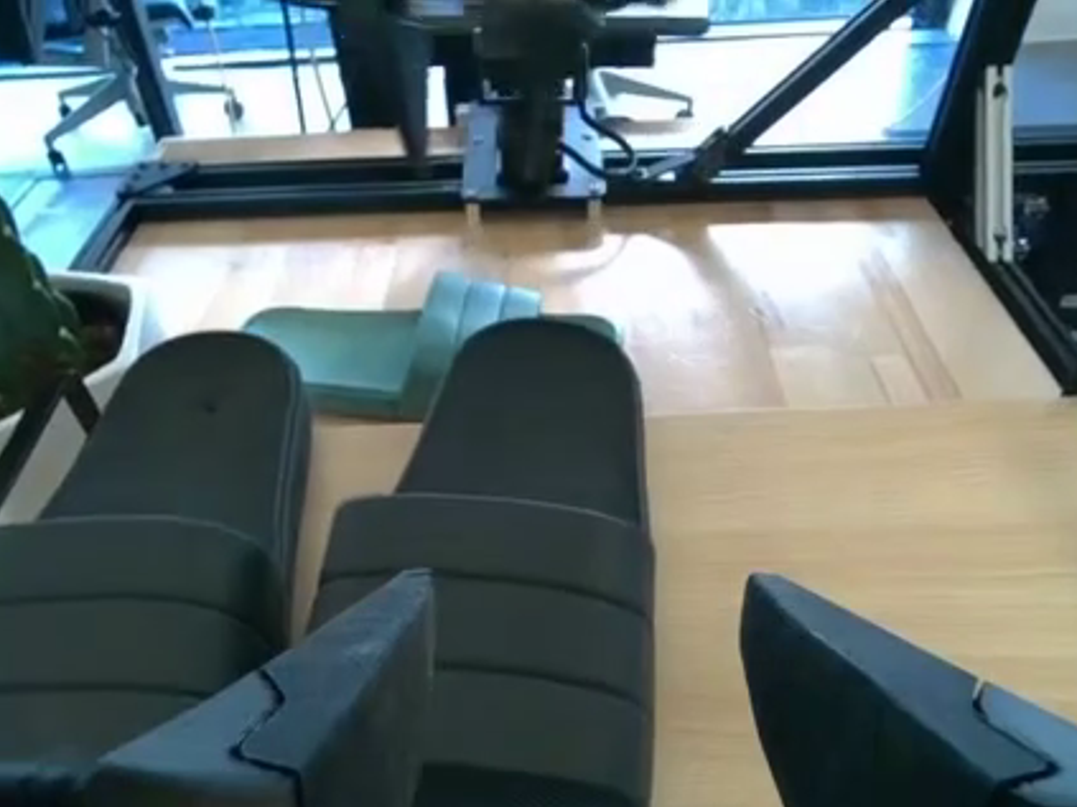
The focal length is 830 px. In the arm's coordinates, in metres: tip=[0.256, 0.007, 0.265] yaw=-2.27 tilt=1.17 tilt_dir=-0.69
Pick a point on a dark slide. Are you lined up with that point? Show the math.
Dark slide: at (513, 510)
Spot straight below the gripper: below the picture
Offset right in the picture ≈ -0.011 m
Offset up in the picture ≈ 0.078 m
Picture right, in the arm's axes = (cos(yaw), sin(yaw)) = (cos(-2.27), sin(-2.27)) = (-0.644, -0.765)
Picture up, in the arm's axes = (-sin(yaw), cos(yaw)) = (0.765, -0.644)
Move = offset right * picture right + offset up * picture up = -0.011 * (-0.644, -0.765) + 0.078 * (0.765, -0.644) = (0.067, -0.042) m
New position = tip + move = (0.256, 0.007) + (0.067, -0.042) = (0.323, -0.035) m
Length of the move = sqrt(0.067^2 + (-0.042)^2) = 0.079 m
Lined up (within 0.02 m)? 0.079 >= 0.02, so no
